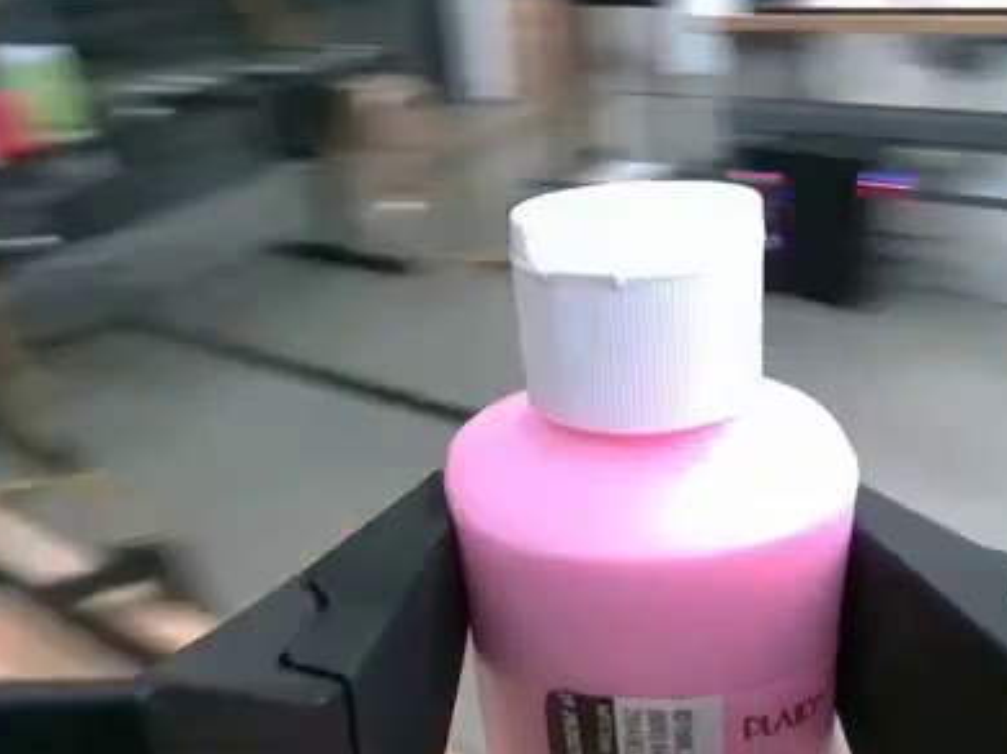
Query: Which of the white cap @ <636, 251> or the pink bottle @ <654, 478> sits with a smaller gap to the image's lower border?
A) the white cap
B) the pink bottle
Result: B) the pink bottle
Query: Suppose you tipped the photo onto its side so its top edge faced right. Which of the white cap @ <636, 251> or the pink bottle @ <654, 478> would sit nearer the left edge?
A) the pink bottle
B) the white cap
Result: A) the pink bottle
